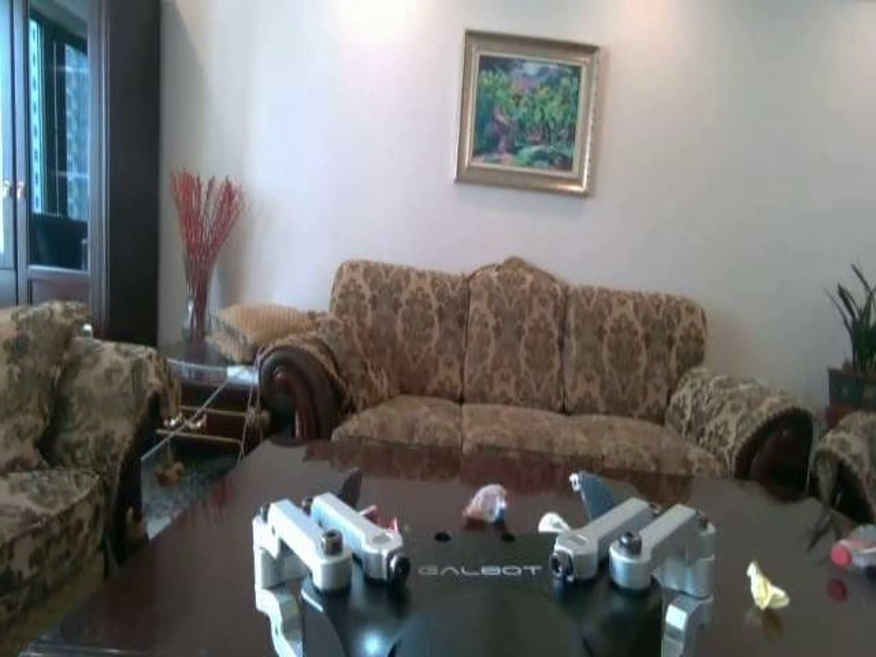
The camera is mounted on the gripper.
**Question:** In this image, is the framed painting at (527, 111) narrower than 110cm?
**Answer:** yes

